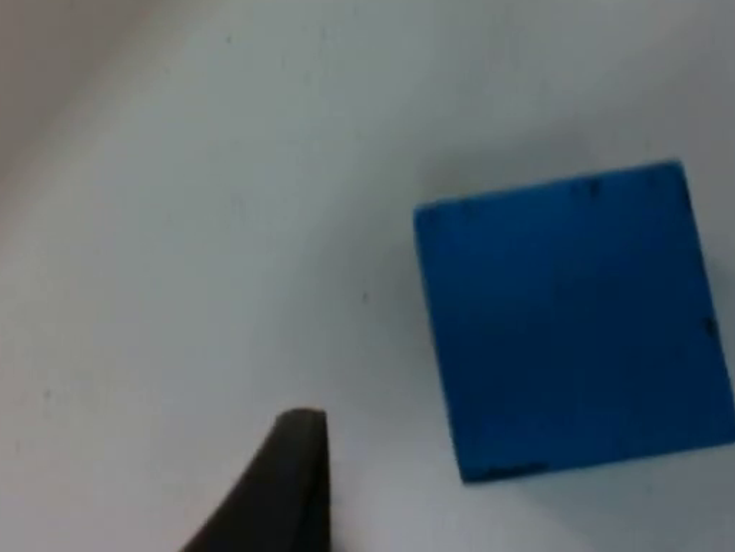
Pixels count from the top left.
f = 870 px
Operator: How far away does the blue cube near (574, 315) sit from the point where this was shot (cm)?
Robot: Approximately 15.8 cm.
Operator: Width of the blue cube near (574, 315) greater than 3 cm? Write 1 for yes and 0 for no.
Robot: 1
